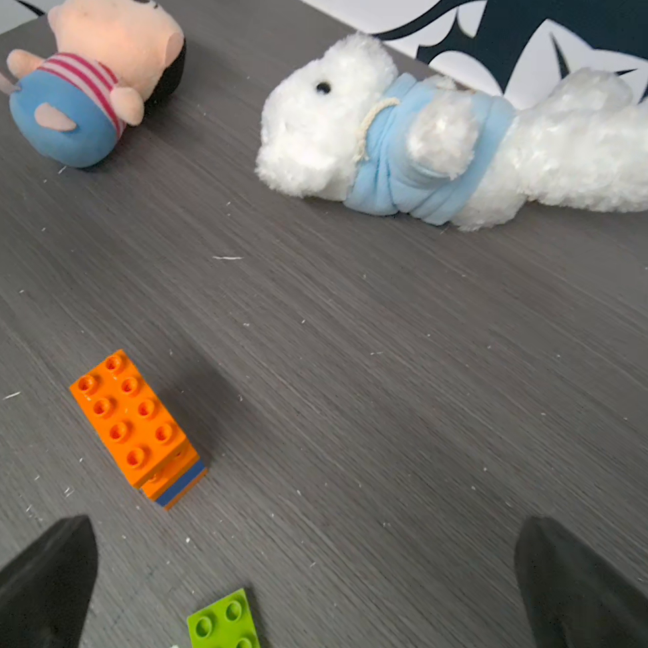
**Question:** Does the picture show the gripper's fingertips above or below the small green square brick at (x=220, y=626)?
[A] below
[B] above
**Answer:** [B] above

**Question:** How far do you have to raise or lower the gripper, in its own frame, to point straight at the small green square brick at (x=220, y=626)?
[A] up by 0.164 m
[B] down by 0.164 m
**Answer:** [B] down by 0.164 m

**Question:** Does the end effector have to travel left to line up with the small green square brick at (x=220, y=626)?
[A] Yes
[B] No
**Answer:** [A] Yes

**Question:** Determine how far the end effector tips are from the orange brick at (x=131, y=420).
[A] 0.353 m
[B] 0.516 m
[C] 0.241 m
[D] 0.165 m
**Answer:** [D] 0.165 m

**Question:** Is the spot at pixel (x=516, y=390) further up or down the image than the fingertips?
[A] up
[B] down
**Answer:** [A] up

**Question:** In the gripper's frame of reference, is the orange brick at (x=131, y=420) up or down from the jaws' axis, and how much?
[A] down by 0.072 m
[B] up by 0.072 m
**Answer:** [A] down by 0.072 m

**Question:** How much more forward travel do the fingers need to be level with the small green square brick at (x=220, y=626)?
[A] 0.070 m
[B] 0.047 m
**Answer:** [A] 0.070 m

